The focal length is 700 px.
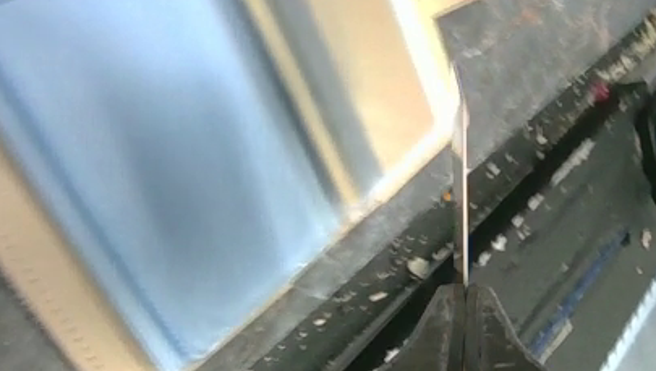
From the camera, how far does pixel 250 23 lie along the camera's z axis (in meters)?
0.200

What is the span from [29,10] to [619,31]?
0.300m

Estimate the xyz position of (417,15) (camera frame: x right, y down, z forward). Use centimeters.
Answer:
(3.1, -5.9, 24.4)

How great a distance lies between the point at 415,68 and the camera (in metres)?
0.244

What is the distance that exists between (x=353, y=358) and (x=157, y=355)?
0.076m

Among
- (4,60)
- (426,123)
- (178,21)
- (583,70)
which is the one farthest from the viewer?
(583,70)

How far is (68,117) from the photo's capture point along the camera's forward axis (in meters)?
0.171

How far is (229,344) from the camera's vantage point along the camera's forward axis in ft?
0.677

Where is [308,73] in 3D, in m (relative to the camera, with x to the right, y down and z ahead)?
(-0.005, -0.033, 0.213)

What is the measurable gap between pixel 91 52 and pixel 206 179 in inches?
1.58

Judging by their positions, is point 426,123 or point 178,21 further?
point 426,123

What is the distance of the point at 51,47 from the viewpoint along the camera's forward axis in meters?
0.168

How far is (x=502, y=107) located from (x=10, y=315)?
0.198 m

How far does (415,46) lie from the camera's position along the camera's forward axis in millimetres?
244

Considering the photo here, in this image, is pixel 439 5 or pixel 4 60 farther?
pixel 439 5

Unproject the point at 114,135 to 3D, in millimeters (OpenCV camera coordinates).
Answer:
(-48, -11, 177)

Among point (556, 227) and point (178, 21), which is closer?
point (178, 21)

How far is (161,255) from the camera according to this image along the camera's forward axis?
0.184 m

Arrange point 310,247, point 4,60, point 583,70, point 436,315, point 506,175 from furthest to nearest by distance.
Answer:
point 583,70, point 506,175, point 310,247, point 4,60, point 436,315

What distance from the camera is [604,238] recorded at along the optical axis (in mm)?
354

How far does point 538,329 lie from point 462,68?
5.02 inches

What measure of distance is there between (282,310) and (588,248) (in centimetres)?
19.3

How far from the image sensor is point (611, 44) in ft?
1.176
